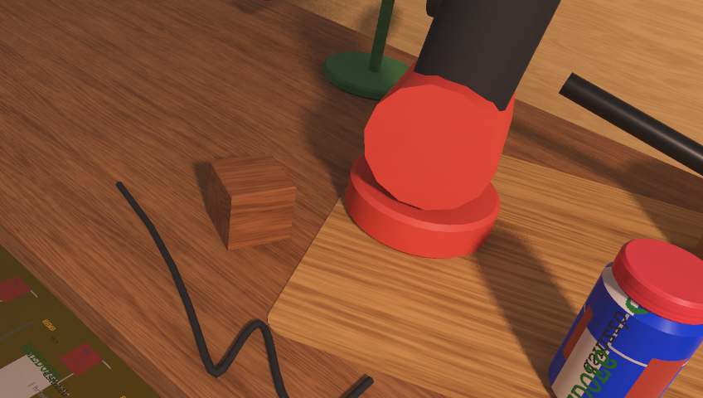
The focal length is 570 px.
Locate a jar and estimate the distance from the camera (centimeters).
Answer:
(633, 326), 30.7 centimeters

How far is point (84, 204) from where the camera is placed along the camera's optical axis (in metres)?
0.444

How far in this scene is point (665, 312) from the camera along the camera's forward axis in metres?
0.297

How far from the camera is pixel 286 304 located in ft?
1.291

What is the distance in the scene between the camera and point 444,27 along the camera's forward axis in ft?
1.305

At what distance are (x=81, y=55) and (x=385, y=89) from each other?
1.177ft

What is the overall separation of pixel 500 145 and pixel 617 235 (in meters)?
0.208

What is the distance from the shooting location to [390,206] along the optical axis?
0.452 m

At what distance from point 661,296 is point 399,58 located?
0.614 m

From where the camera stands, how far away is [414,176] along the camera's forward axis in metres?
0.435

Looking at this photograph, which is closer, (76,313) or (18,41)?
(76,313)

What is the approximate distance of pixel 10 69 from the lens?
1.981 feet

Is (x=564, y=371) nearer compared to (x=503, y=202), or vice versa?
(x=564, y=371)

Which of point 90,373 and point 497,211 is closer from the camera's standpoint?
point 497,211

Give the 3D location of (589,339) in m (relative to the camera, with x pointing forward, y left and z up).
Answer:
(0.333, -0.139, -0.082)

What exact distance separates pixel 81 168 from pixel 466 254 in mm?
330

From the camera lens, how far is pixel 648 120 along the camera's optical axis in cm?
50.1

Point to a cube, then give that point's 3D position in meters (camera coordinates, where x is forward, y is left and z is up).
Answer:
(250, 201), at (0.411, 0.073, -0.001)

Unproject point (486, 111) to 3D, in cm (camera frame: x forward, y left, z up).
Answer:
(39.6, -9.4, 6.1)
